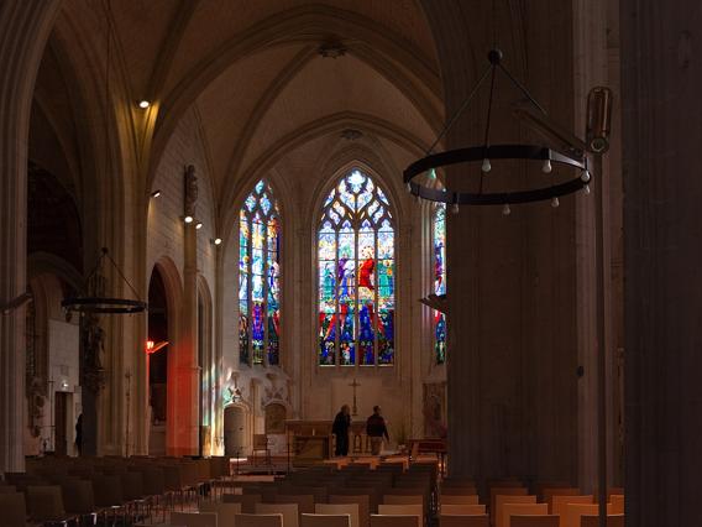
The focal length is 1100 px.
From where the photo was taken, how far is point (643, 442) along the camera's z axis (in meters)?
5.36

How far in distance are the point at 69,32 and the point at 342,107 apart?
543 inches

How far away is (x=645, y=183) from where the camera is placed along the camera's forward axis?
539 cm

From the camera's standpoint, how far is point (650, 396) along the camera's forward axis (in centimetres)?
532

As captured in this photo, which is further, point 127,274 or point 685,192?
point 127,274

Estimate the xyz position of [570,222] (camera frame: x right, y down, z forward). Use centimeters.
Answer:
(281, -53, 1401)

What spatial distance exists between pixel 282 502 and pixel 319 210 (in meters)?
30.0

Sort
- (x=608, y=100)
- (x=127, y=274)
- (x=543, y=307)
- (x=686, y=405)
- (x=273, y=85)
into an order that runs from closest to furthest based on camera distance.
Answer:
(x=686, y=405) → (x=608, y=100) → (x=543, y=307) → (x=127, y=274) → (x=273, y=85)

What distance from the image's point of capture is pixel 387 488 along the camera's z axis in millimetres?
12898

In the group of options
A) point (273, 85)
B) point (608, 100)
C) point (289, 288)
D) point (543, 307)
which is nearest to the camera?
point (608, 100)

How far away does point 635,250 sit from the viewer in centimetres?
548

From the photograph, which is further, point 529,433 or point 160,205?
point 160,205

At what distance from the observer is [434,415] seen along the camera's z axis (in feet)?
123

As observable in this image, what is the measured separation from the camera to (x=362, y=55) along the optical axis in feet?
99.8

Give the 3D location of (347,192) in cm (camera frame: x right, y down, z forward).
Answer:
(-11, -262, 4038)

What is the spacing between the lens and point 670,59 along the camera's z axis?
17.2 ft

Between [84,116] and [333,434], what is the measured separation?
11.9 metres

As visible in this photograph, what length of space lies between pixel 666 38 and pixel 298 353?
114 ft

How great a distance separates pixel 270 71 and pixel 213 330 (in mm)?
8550

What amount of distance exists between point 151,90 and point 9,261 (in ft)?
33.4

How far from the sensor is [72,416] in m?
35.1

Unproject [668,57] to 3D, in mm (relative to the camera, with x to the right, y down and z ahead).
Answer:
(1528, -992, 5280)

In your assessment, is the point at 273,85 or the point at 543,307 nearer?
the point at 543,307
